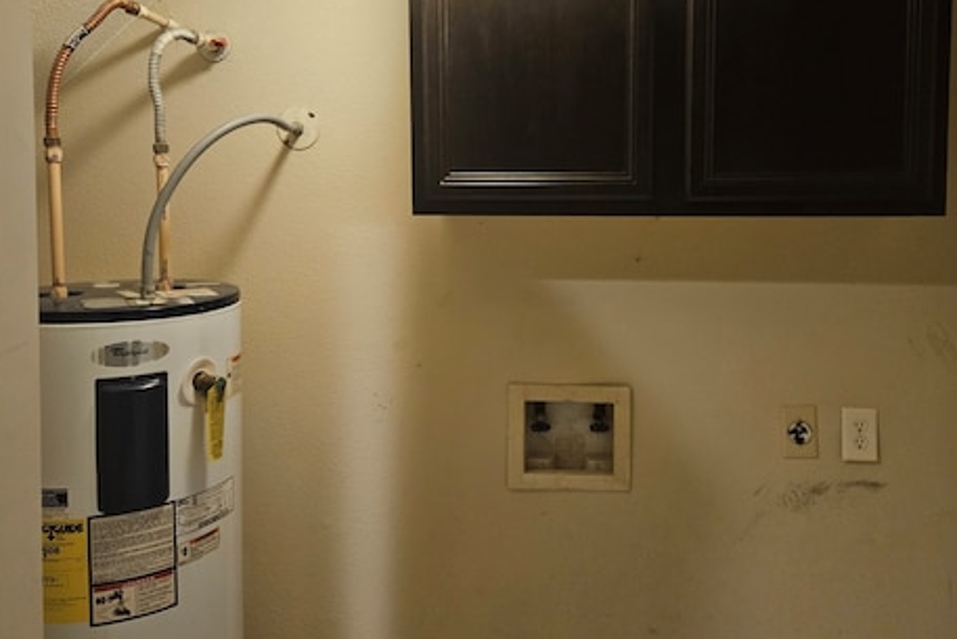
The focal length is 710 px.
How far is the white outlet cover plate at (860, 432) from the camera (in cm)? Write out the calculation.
Edges: (860, 407), (860, 463)
True size ~ 11.4 cm
Apparent size = 463 - 407 = 56 px
Depth = focal length * true size / apparent size = 710 * 11.4 / 56 = 144.5 cm
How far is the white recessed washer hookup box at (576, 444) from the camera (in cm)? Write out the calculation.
Edges: (506, 437), (632, 437)
True size ~ 27.0 cm
Apparent size = 632 - 506 = 126 px
Depth = focal length * true size / apparent size = 710 * 27.0 / 126 = 152.1 cm
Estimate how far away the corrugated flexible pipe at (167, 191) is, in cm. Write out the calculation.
Edges: (139, 283), (309, 117)
True size ~ 43.3 cm
Apparent size = sqrt((309 - 139)**2 + (283 - 117)**2) = 238 px
Depth = focal length * true size / apparent size = 710 * 43.3 / 238 = 129.2 cm
